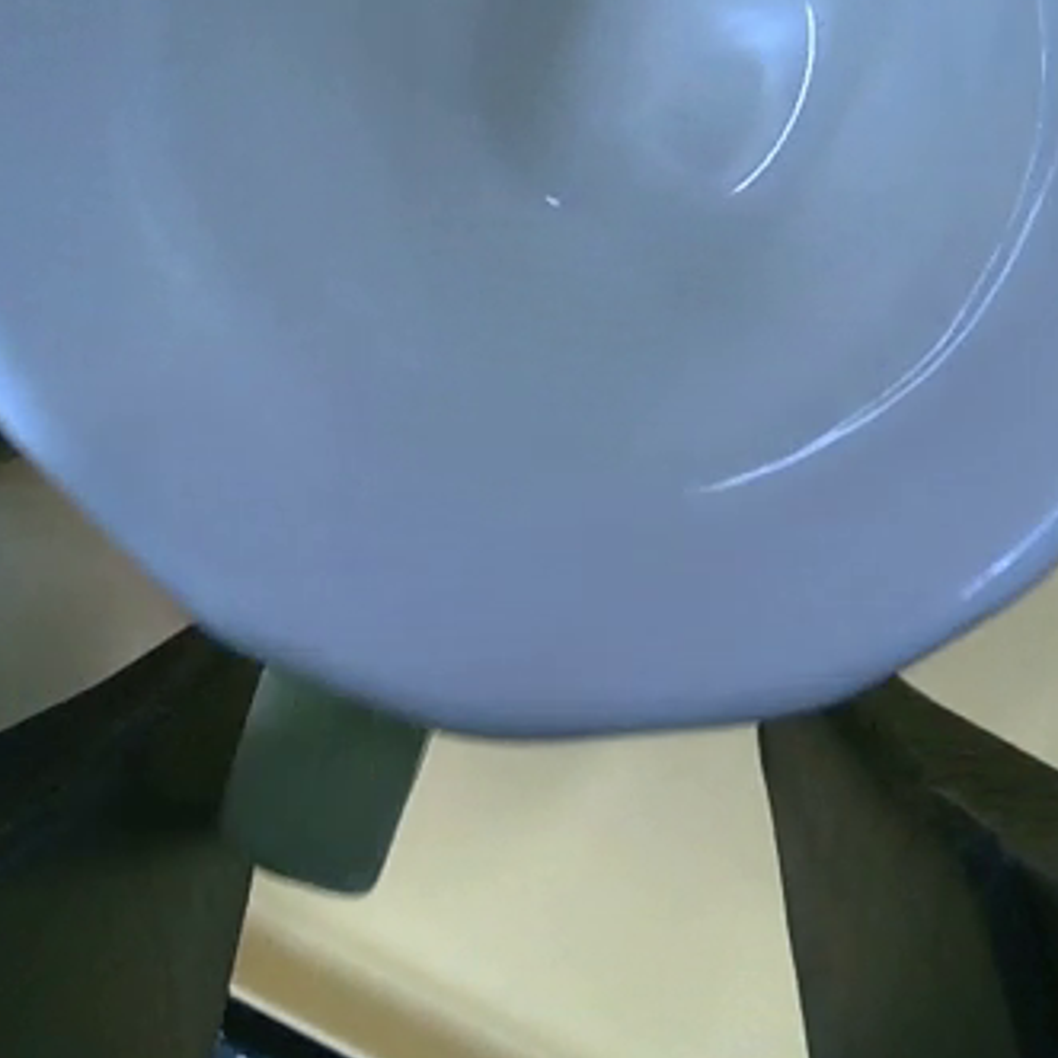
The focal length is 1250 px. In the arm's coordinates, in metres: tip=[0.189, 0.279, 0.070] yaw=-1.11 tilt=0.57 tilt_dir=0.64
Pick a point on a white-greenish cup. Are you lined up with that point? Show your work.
White-greenish cup: at (554, 186)
Going straight down, the gripper lands at: (518, 628)
Gap right in the image ≈ -0.001 m
Gap up in the image ≈ 0.048 m
Image right, in the arm's axes = (cos(yaw), sin(yaw)) = (cos(-1.11), sin(-1.11)) = (0.445, -0.896)
Image up, in the arm's axes = (-sin(yaw), cos(yaw)) = (0.896, 0.445)
Move = gap right × image right + gap up × image up = -0.001 × (0.445, -0.896) + 0.048 × (0.896, 0.445) = (0.043, 0.022) m
New position = tip + move = (0.189, 0.279) + (0.043, 0.022) = (0.232, 0.301) m
Length of the move = √(0.043² + 0.022²) = 0.048 m
Lined up (within 0.02 m)? 0.048 ≥ 0.02, so no
